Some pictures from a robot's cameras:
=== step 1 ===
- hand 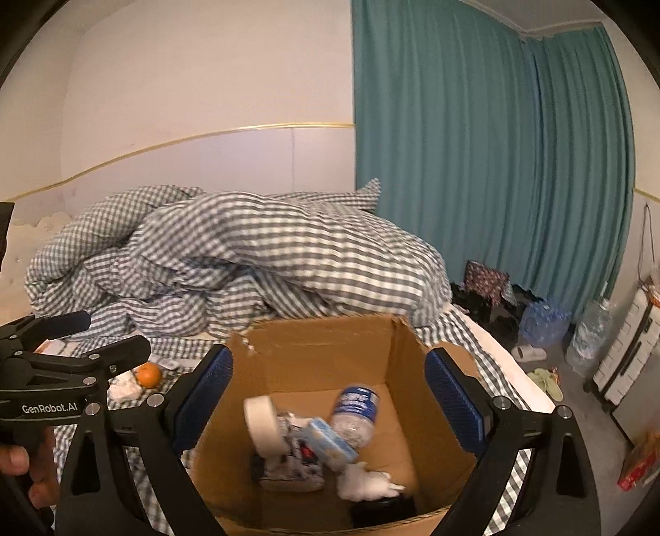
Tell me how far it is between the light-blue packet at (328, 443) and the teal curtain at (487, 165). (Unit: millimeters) 1898
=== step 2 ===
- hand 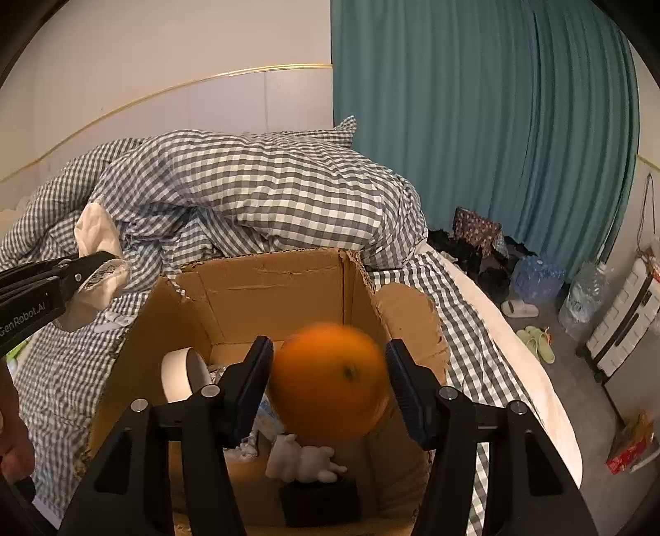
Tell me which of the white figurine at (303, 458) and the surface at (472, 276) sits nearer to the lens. white figurine at (303, 458)
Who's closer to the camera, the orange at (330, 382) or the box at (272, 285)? orange
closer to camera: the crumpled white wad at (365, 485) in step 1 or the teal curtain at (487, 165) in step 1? crumpled white wad
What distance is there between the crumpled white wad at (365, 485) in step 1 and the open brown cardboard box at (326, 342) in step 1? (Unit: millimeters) 215
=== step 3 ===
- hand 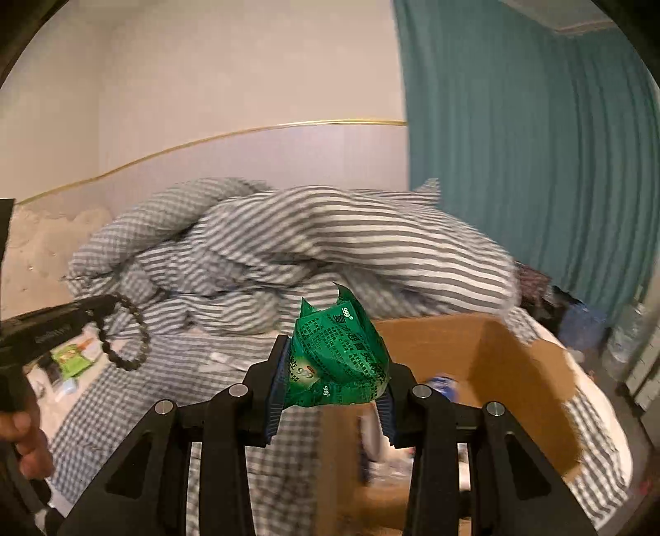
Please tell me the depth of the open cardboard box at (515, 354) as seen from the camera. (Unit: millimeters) 270
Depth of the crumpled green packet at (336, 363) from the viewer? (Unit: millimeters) 88
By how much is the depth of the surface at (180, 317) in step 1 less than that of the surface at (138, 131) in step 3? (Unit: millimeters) 532
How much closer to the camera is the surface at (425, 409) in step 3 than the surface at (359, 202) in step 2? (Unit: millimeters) 248
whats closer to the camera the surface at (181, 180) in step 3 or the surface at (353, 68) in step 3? surface at (353, 68) in step 3
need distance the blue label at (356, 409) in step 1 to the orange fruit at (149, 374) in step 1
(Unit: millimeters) 408
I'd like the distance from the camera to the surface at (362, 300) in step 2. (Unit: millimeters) 259
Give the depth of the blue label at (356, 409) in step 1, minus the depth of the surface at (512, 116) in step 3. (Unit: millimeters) -799
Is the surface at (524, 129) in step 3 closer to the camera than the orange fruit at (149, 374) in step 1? no
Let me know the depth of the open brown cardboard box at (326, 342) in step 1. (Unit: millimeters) 375
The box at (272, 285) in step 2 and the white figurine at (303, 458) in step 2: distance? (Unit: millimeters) 208
